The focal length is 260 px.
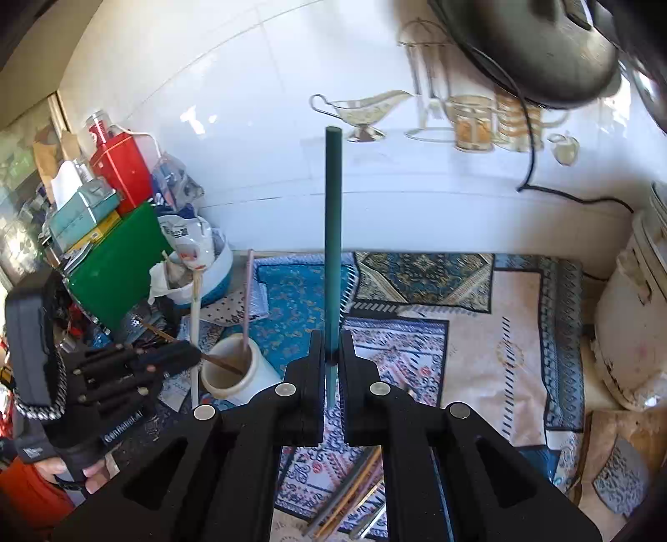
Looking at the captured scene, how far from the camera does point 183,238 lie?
432mm

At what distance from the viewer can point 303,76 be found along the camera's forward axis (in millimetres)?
267

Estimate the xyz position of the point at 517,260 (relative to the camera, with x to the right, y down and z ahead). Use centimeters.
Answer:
(31.6, -2.5, 33.7)

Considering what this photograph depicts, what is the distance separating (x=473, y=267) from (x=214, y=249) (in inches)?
19.22

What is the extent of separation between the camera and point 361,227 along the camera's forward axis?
42.7 centimetres

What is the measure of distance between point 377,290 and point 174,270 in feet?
1.466

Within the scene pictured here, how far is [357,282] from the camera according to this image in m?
0.486

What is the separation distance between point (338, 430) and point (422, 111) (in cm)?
42.5

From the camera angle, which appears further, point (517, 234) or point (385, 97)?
point (517, 234)

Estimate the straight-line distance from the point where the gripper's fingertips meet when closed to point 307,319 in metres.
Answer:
0.328

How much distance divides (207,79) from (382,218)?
0.379m

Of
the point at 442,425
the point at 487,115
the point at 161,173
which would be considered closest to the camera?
the point at 442,425

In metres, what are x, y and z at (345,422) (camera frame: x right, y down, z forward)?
(0.006, 0.044, 0.069)

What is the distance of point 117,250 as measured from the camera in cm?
43.4

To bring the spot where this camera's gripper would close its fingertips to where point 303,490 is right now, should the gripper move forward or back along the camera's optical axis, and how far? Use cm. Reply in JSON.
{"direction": "forward", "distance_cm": 11.5}

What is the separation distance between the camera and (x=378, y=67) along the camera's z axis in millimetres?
232

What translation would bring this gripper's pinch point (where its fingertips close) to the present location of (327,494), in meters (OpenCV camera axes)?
(0.001, 0.237, 0.106)

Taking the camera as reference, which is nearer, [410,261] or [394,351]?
[394,351]

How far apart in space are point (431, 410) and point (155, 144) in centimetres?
62.8

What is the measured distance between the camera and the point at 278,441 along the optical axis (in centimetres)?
6.3

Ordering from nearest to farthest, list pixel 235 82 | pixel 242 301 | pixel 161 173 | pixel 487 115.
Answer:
pixel 487 115 → pixel 235 82 → pixel 161 173 → pixel 242 301

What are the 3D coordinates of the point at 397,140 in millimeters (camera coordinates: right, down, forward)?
(95, -179, 298)

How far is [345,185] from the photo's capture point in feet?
1.245

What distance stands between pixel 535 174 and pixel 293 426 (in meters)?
0.387

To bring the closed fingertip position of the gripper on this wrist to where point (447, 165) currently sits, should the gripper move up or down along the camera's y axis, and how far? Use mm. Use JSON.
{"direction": "up", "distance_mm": 185}

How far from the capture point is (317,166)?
0.370 meters

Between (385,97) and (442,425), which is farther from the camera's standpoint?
(385,97)
